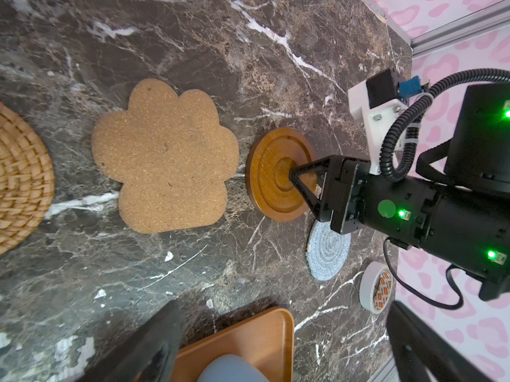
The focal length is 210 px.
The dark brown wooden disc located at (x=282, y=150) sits 0.261 meters from the camera.
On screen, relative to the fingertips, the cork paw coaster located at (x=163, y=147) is higher.
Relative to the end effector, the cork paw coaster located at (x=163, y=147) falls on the left.
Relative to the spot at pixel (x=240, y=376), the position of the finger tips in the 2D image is higher.
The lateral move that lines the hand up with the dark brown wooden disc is 0.004 meters right.
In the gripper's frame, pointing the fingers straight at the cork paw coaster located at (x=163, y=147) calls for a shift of 0.099 meters left and 0.036 meters up.
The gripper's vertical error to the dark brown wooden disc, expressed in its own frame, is 0.012 meters up.
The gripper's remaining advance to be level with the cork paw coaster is 0.120 meters.
